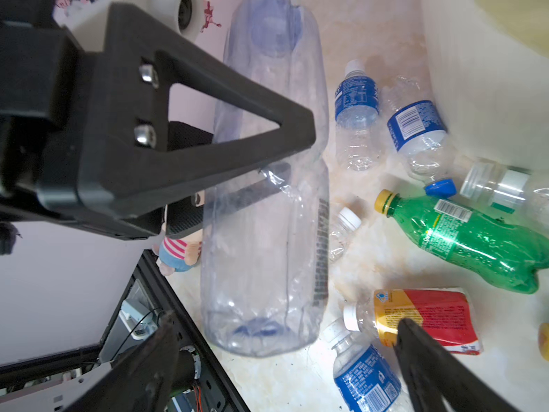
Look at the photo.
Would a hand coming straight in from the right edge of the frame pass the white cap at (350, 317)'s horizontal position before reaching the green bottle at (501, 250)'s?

No

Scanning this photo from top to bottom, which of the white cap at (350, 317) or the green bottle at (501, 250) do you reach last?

The white cap

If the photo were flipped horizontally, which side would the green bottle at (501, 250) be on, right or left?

Left

